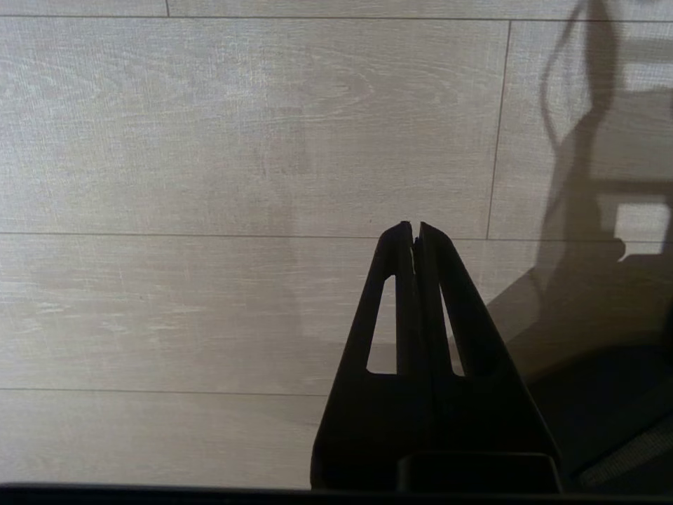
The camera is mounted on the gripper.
depth to the surface at (200, 276) (centimetres) = 49
the surface at (383, 170) to the surface at (316, 34) dist (centimetres) = 13
the surface at (672, 212) / the surface at (262, 459) distance (centimetres) = 54
Euclidean distance the surface at (200, 276) to the surface at (254, 168) (centimetres) = 13
nearer item, the surface at (123, 302) vs the surface at (672, 212) = surface at (672, 212)
camera range to the surface at (383, 170) (centimetres) = 43
the surface at (316, 34) vs the surface at (262, 459) closest = surface at (316, 34)
the surface at (254, 168) distance to camera (centimetres) = 44
